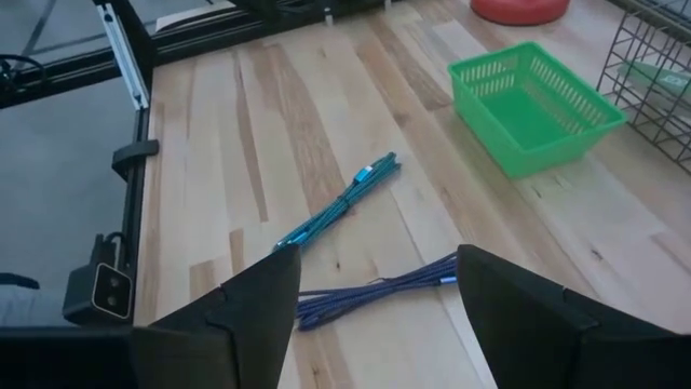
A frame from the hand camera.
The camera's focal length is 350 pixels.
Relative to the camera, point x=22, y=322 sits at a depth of 37 centimetres.
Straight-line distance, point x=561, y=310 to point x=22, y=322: 51 centimetres.
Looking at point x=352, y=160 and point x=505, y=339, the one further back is point x=352, y=160.
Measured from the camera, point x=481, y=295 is 9 centimetres away.
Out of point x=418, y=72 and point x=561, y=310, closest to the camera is point x=561, y=310.
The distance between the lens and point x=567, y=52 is 48 centimetres.
